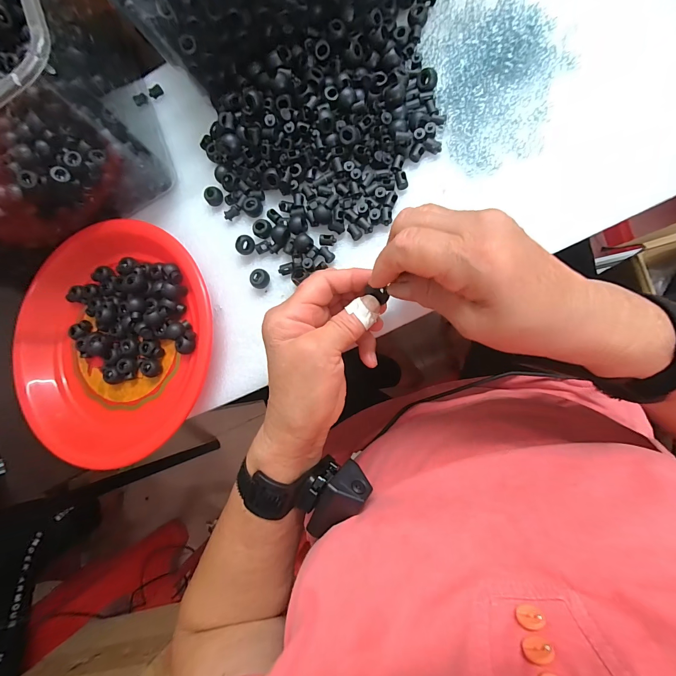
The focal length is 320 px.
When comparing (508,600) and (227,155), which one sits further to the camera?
(227,155)

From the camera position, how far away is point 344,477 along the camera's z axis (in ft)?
0.791

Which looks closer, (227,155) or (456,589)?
(456,589)

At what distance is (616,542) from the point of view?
0.526ft

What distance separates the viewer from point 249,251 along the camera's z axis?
0.298 m

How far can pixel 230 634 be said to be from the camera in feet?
0.819

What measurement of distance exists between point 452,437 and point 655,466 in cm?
13.2

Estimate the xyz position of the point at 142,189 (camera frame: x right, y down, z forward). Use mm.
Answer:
(-193, -146, 316)

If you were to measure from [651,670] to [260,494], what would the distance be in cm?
20.8

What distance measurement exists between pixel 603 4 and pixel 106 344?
51.8 centimetres

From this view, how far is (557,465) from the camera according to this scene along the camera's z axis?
0.211 metres

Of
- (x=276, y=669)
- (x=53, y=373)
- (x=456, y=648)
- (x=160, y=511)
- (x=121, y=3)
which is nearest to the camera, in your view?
(x=456, y=648)

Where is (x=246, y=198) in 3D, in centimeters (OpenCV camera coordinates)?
(-8.6, -13.2, 30.3)

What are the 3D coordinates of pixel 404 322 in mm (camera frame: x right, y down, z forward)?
(57, -14, 275)

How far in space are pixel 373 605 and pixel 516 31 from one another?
0.426m

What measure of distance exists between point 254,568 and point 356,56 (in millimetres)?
436

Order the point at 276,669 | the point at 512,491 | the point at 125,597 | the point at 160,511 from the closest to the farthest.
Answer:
the point at 276,669 → the point at 512,491 → the point at 125,597 → the point at 160,511

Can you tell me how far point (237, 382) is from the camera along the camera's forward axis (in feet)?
0.976

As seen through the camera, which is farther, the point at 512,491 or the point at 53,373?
the point at 53,373

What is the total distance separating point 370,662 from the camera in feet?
0.525

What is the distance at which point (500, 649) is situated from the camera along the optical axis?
14.8 cm

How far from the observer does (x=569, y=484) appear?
0.641 feet

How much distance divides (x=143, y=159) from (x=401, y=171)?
0.234 m
